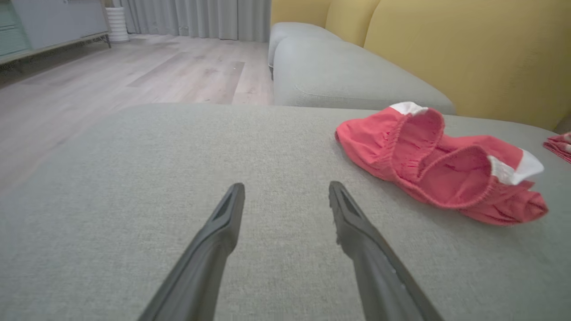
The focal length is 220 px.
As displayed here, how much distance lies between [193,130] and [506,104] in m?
0.864

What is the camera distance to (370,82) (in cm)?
69.9

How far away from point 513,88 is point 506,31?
0.165m

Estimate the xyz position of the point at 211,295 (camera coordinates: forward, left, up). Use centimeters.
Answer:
(6.6, 2.3, -3.8)

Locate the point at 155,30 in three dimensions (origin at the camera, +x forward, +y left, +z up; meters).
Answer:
(3.203, 1.968, 2.120)

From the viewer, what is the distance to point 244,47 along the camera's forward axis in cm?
291.3

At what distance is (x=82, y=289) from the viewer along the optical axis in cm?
15.3

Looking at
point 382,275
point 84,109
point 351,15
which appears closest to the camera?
point 382,275

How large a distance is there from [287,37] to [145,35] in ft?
9.283

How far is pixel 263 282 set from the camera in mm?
167

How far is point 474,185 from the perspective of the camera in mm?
211

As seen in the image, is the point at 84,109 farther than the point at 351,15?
No

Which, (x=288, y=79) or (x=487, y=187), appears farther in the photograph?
(x=288, y=79)

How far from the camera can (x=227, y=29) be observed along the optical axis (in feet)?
10.710

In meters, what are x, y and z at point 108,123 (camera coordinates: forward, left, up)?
(0.349, 0.291, 0.077)

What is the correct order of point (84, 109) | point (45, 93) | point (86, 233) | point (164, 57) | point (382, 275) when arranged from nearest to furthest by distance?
point (382, 275)
point (86, 233)
point (84, 109)
point (45, 93)
point (164, 57)

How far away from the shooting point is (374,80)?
716 millimetres

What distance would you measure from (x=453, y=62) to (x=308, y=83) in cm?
55.7

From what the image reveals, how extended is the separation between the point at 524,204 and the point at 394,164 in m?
0.120

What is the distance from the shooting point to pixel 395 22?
1146mm

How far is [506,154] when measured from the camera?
0.716ft

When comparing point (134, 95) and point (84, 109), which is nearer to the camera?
point (84, 109)

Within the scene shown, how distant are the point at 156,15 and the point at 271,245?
13.645 ft
